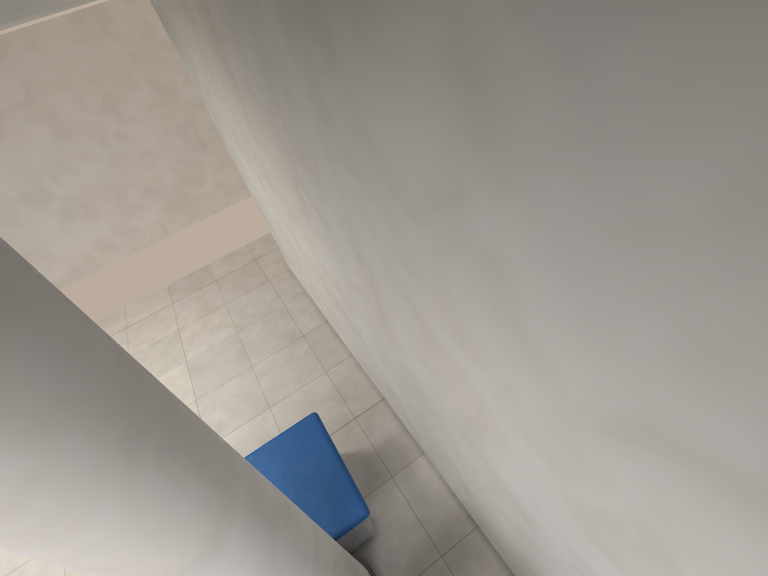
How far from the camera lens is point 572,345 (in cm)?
64.9

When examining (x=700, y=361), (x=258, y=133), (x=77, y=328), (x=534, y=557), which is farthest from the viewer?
(x=258, y=133)

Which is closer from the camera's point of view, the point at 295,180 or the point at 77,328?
the point at 77,328

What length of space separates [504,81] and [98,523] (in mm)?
1131

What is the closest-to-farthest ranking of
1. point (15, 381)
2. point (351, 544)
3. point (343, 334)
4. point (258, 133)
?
point (15, 381)
point (258, 133)
point (351, 544)
point (343, 334)

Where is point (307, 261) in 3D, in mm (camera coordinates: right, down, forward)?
(-605, -210, 3115)

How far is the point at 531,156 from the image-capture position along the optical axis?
512 mm

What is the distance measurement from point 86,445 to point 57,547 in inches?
10.11

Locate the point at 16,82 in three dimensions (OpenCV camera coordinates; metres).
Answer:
(-4.462, -2.495, 4.780)

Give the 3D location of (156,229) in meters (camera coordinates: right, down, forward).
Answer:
(-3.707, -0.953, 6.414)

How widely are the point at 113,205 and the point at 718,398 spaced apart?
720.5 centimetres

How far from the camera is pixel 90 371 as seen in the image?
2.609ft

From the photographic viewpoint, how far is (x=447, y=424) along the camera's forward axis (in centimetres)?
178.5

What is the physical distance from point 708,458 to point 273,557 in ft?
4.512

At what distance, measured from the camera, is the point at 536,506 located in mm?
1272

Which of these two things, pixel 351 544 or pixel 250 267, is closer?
pixel 351 544

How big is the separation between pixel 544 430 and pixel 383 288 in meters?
0.778

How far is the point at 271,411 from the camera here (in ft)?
11.718

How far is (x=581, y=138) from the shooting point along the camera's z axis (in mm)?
435

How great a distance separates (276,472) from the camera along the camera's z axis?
2.586m

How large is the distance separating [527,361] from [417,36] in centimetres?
62.3

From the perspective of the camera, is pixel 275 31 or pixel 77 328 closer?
pixel 77 328

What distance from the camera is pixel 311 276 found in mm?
3418
